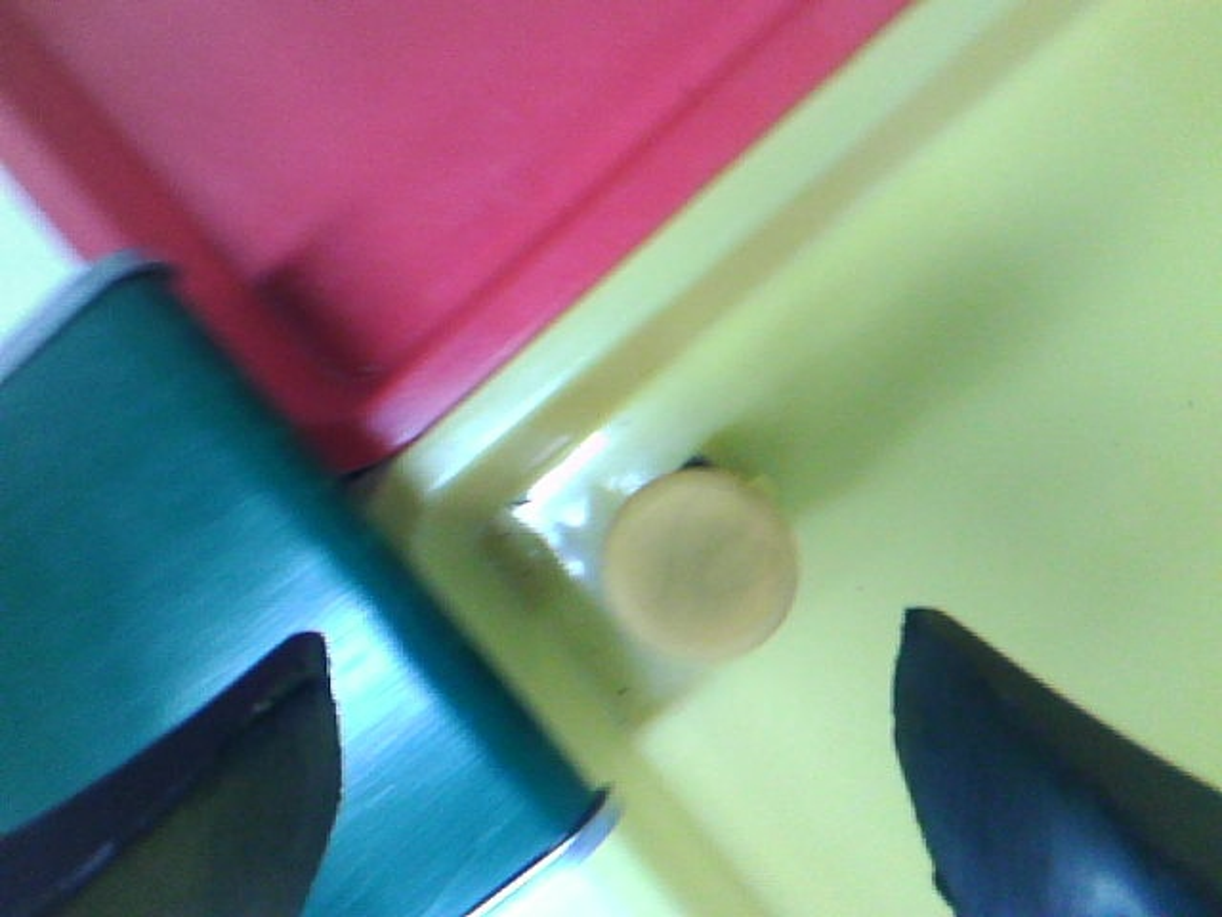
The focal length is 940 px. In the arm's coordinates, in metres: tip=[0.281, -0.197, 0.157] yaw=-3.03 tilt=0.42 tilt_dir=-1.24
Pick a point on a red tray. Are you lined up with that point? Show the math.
Red tray: pixel (388, 186)
Going straight down, the gripper lands at: (659, 618)
Offset right in the picture: about -0.075 m
Offset up in the picture: about 0.109 m
Picture right, in the arm's axes = (cos(yaw), sin(yaw)) = (cos(-3.03), sin(-3.03)) = (-0.994, -0.111)
Picture up, in the arm's axes = (-sin(yaw), cos(yaw)) = (0.111, -0.994)
Move = offset right * picture right + offset up * picture up = -0.075 * (-0.994, -0.111) + 0.109 * (0.111, -0.994) = (0.087, -0.100) m
Goal = tip + move = (0.281, -0.197) + (0.087, -0.100) = (0.368, -0.297) m
Distance to move = sqrt(0.087^2 + (-0.100)^2) = 0.133 m
Lined up (within 0.02 m)? 0.133 >= 0.02, so no
